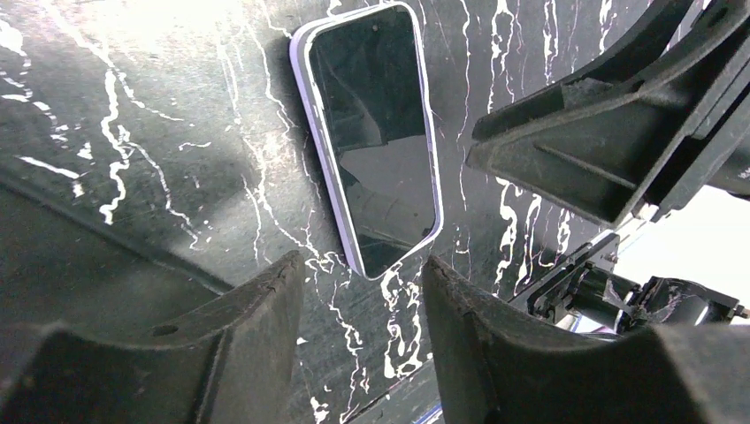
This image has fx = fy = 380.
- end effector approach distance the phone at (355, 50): 4 inches
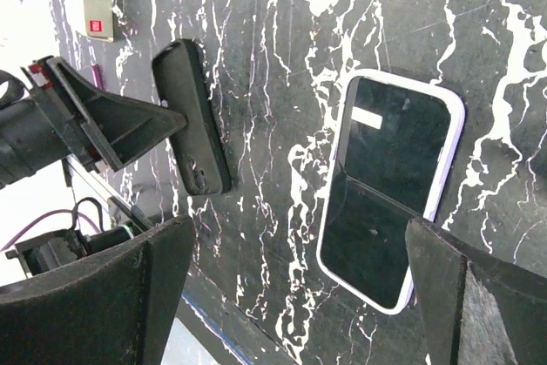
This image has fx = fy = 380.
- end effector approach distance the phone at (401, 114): 3 inches
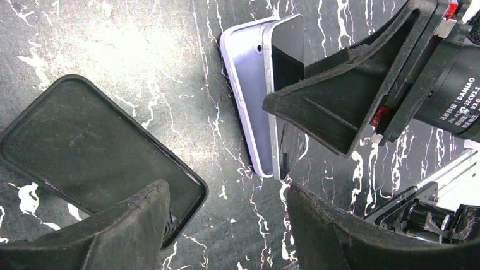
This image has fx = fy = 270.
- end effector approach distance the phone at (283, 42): 6 inches
